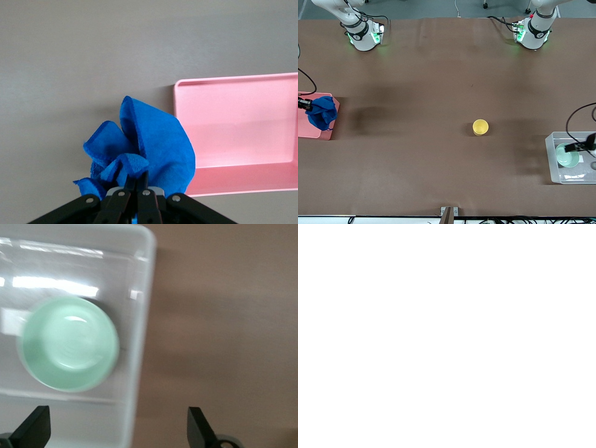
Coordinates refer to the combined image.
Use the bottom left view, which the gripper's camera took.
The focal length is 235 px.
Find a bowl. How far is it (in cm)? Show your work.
Pixel: (69, 343)
Edges: (41, 382), (97, 306)
Apparent size = √((97 − 41)² + (382 − 306)²) = 94 px
Actual size ≈ 12.1 cm
Depth = focal length × actual size / apparent size = 235 × 12.1 / 94 = 30.2 cm
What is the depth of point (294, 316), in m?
0.34
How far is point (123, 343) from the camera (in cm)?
33.7
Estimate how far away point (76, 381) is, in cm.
31.4
